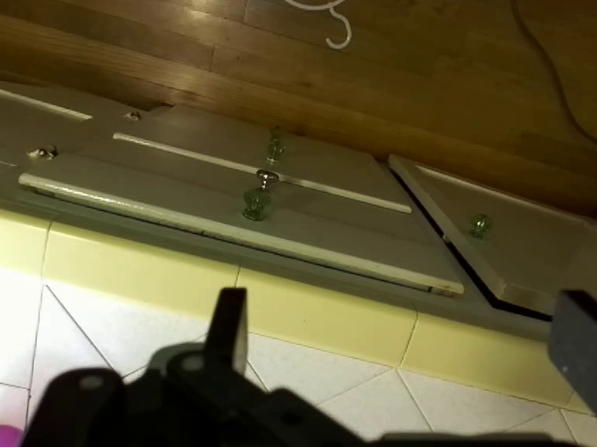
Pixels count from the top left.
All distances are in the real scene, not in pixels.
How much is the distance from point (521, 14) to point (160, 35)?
I'd say 0.79 m.

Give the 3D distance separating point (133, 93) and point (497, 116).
Estimated: 0.83 m.

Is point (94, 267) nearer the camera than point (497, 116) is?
yes

